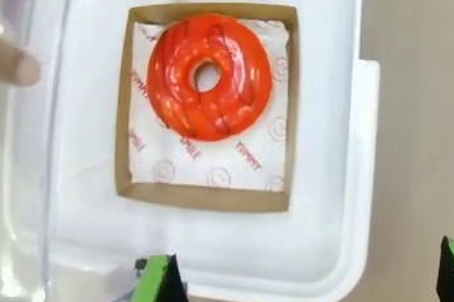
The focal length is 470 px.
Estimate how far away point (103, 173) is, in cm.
37.0
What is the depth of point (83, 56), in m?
0.37
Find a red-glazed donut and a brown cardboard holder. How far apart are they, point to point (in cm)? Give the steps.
Red-glazed donut: at (217, 113), depth ≈ 31.8 cm
Brown cardboard holder: at (197, 197), depth ≈ 34.4 cm
Gap across the image ≈ 6.5 cm
Depth gap = 34.4 − 31.8 = 2.6 cm
Straight-line distance = √(gap across the image² + depth gap²) = √(6.5² + 2.6²) = 7.0 cm
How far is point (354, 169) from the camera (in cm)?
31.8
